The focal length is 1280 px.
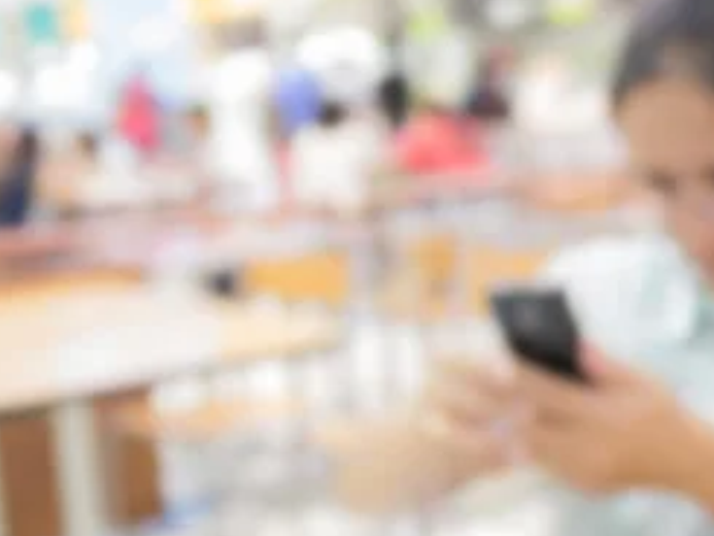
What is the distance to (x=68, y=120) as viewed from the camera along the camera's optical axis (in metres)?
19.9

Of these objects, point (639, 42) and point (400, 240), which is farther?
point (400, 240)

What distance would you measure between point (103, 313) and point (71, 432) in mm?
821

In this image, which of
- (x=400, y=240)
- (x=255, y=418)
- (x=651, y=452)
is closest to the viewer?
(x=651, y=452)

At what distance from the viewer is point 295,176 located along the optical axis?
8492 millimetres

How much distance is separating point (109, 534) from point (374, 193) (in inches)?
137

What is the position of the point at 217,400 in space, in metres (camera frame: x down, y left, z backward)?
(0.43, 0.45, -4.23)

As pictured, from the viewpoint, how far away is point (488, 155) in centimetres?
959

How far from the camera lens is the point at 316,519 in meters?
4.68

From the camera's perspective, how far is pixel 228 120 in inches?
422

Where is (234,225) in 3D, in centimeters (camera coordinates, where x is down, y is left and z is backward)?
(-20, 58, -624)

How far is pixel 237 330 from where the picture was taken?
3099 mm

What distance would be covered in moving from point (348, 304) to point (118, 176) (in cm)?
464

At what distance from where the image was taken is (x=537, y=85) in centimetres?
1079

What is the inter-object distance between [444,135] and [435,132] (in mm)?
77

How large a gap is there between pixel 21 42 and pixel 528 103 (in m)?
14.1

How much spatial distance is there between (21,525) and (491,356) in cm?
359

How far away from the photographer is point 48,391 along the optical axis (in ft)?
8.35

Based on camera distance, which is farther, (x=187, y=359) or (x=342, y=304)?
(x=342, y=304)

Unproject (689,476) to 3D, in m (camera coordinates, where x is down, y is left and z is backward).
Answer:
(0.15, -0.23, -0.89)

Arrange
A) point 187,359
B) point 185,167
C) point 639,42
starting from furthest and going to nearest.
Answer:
1. point 185,167
2. point 187,359
3. point 639,42

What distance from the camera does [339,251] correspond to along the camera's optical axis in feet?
14.9

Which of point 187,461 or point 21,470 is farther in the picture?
point 187,461
